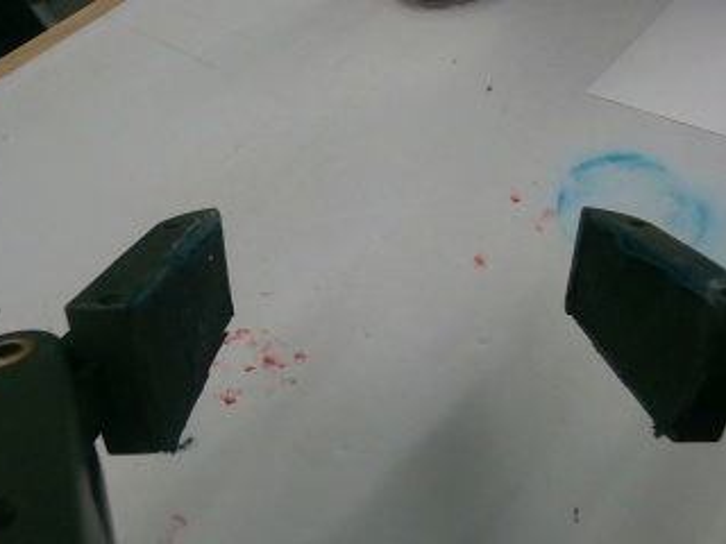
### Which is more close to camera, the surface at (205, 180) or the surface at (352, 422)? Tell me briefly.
Pretty sure it's the surface at (352, 422).

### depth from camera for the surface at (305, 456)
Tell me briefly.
Depth: 142 millimeters.

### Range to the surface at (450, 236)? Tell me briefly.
174 millimeters or so.

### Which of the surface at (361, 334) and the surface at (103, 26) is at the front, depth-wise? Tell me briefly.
The surface at (361, 334) is closest.

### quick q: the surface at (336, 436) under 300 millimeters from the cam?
Yep

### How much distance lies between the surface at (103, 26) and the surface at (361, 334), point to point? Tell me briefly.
335 millimeters or so.

